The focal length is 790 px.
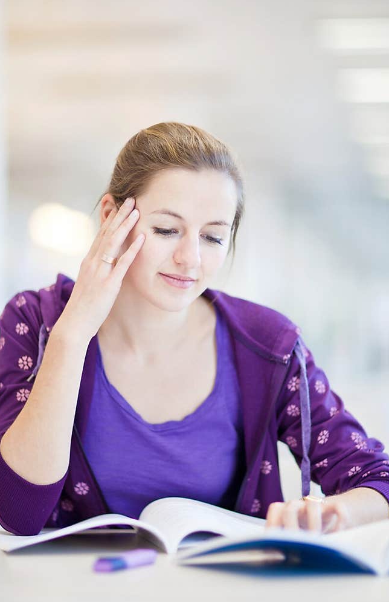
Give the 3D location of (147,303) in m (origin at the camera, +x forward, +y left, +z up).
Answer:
(1.33, 0.08, 0.00)

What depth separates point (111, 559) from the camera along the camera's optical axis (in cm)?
83

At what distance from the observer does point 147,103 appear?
6004 millimetres

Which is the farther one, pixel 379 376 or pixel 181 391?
pixel 379 376

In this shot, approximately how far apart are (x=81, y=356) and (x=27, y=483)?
0.19 m

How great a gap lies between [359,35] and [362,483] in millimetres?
4051

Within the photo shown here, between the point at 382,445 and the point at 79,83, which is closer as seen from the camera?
the point at 382,445

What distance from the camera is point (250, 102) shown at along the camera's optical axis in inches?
243

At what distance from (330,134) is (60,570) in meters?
6.47

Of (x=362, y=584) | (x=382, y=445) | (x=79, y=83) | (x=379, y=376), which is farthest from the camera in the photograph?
(x=379, y=376)

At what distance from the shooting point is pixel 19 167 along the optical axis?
7890mm

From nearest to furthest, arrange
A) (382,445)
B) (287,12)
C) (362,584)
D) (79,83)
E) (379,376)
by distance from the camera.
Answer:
(362,584) → (382,445) → (287,12) → (79,83) → (379,376)

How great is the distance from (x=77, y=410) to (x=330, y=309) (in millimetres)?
9626

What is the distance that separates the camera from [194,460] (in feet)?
4.03

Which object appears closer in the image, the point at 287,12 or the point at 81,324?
the point at 81,324

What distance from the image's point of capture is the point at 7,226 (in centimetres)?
813

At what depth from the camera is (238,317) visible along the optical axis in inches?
54.3

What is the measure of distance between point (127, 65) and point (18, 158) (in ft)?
8.56

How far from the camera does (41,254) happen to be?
821 cm

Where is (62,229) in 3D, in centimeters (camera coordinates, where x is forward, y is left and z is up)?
(789, 132, 71)

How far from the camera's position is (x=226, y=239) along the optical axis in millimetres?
1260

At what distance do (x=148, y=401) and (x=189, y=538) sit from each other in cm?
31

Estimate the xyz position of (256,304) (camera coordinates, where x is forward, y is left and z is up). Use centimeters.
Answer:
(141, -11, -1)
